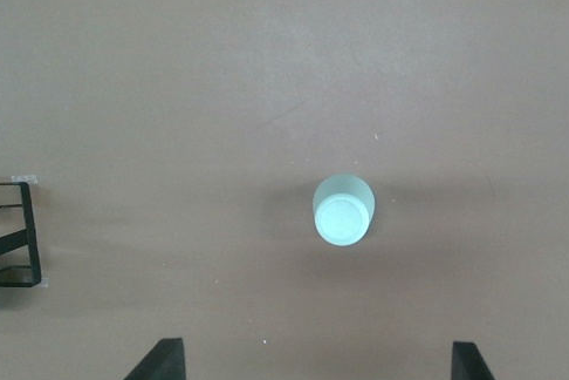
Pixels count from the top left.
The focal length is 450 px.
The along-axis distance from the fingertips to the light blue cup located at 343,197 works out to 0.307 metres.
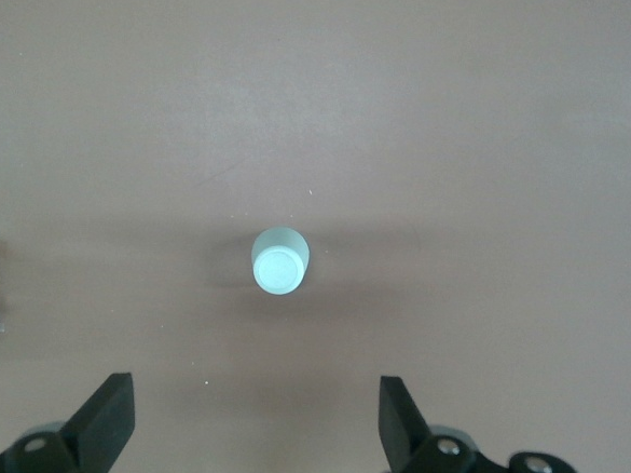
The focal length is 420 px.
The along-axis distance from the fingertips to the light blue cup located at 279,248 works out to 0.301 metres.
